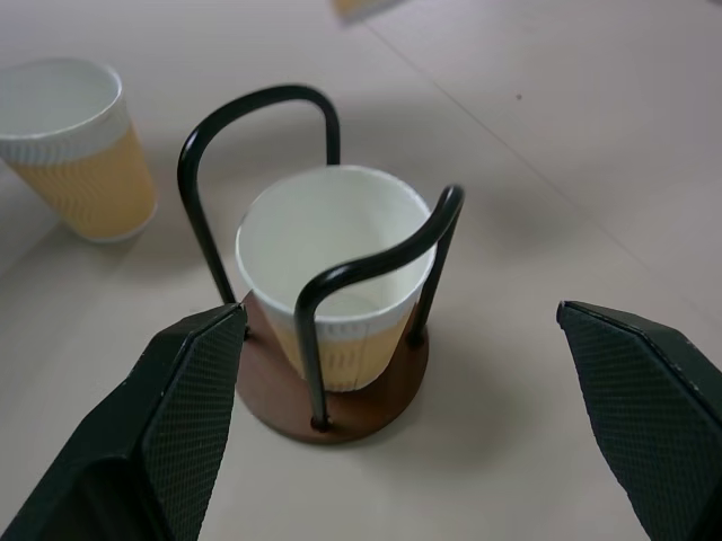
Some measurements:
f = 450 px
Input: How far does the point at (380, 239) sit from the point at (589, 234)? Give it in cm. Use a full sentence.
Output: The distance separating the point at (589, 234) and the point at (380, 239) is roughly 17.6 cm.
Input: How far does the point at (203, 220) lie from the point of view of this shot? Give it in cm. Use a full sentence.
Output: Relative to the camera, the point at (203, 220) sits at a depth of 16.5 cm.
Input: What depth does the camera see the point at (589, 234) at? Give it in cm. Use a full sentence.
Output: The distance from the camera to the point at (589, 234) comes out to 29.3 cm.
Input: I need to know: is the point at (362, 183) over 30 cm from the camera? Write 1 for yes and 0 for no.
Output: 0
Input: Under 40 cm from the camera, the point at (380, 239)? Write 1 for yes and 0 for no.
Output: 1
Input: Give me the range from the camera to the point at (343, 425). Give it in cm. Use a full sentence.
Output: From the viewpoint of this photo, the point at (343, 425) is 20.6 cm away.
